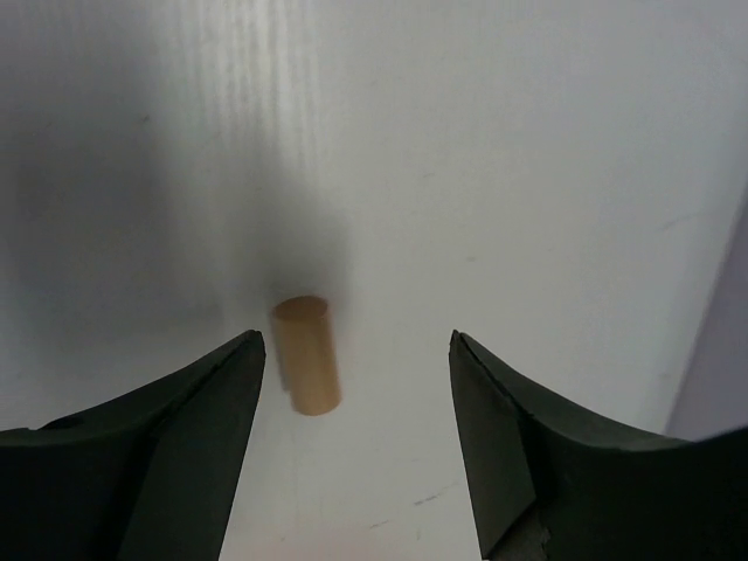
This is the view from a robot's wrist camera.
Query: After going 4cm forward, am I still short of the short tan cylinder? True or false?
Result: False.
Query: How far is the short tan cylinder displaced sideways from the gripper fingers in centimetres?
Result: Left: 2.4cm.
